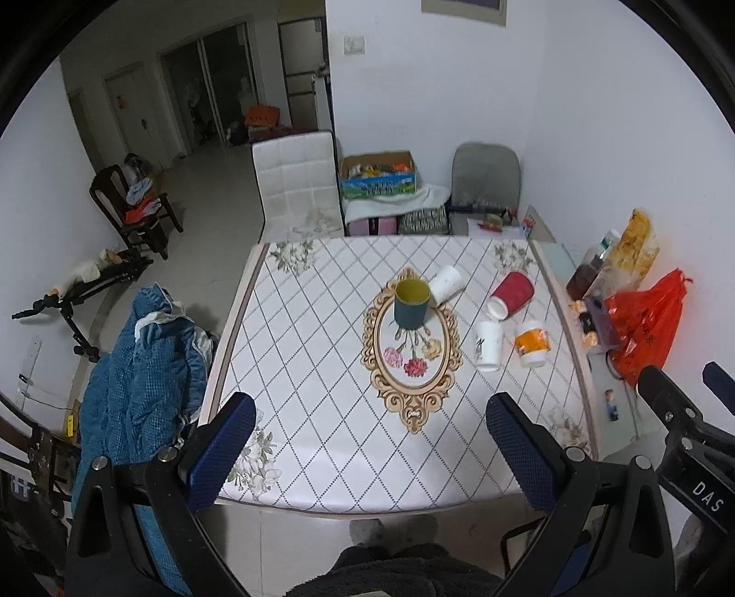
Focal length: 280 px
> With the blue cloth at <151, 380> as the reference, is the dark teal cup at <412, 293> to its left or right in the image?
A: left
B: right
B
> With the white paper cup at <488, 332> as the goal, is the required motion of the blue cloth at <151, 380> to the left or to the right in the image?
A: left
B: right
B
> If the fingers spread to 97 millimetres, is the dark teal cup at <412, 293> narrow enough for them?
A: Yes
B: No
A
